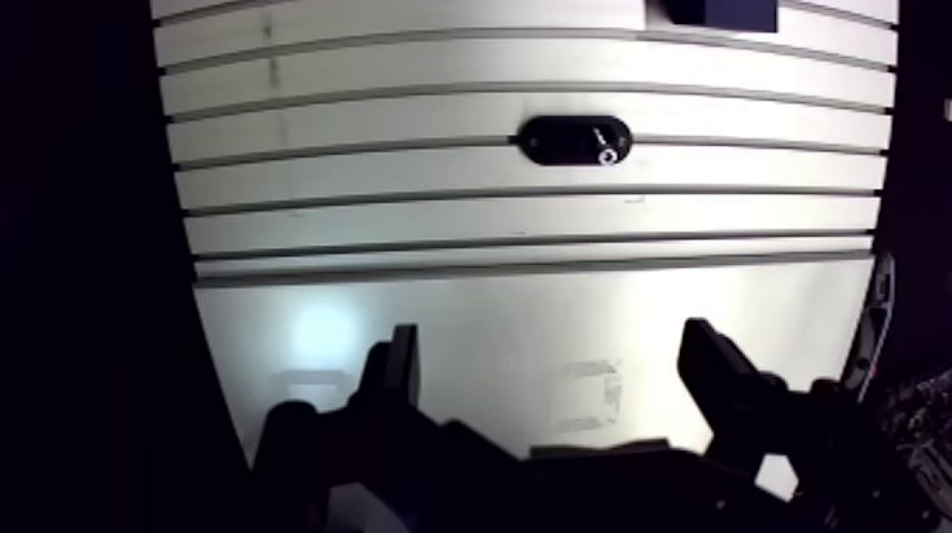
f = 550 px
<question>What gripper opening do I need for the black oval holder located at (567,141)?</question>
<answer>1.8 in</answer>
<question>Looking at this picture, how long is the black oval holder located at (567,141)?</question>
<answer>4.5 in</answer>
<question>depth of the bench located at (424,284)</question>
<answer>21.1 in</answer>
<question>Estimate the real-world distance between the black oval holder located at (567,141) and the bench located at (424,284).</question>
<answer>7.7 in</answer>
